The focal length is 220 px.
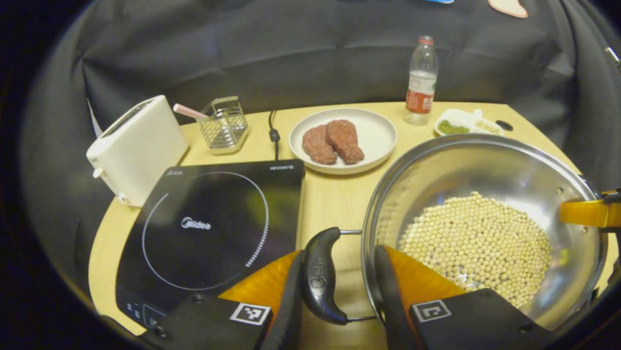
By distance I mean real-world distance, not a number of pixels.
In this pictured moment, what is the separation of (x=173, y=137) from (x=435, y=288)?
54.4cm

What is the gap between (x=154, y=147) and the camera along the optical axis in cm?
36.2

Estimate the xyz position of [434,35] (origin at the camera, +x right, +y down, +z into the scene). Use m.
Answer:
(0.306, -0.401, 0.359)

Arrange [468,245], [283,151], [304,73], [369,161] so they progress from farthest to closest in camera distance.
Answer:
[304,73] > [283,151] > [369,161] > [468,245]

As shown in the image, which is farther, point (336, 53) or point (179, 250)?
point (336, 53)

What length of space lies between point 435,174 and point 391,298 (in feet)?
0.583

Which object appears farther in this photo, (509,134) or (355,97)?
(355,97)

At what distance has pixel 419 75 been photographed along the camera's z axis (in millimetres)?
346

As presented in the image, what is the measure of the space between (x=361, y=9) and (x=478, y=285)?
2.064ft

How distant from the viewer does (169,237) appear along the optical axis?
0.759 ft

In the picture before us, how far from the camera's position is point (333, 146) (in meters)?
0.394

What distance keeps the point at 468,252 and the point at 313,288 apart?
0.182 metres

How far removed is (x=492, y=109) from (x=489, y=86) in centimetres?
8.9

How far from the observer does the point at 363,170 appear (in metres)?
0.342

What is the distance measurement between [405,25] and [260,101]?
46.3 cm

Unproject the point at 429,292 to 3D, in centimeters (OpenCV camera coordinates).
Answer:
(5.6, 6.9, 7.9)

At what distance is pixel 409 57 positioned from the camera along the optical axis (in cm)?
43.1

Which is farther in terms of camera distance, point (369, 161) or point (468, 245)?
point (369, 161)

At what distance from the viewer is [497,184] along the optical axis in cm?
20.0

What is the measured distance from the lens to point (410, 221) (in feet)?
0.687

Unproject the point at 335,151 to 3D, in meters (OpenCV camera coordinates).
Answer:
(0.046, -0.051, 0.398)

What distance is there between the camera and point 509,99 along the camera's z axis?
447 millimetres

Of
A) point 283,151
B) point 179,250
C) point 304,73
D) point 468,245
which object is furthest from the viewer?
point 304,73
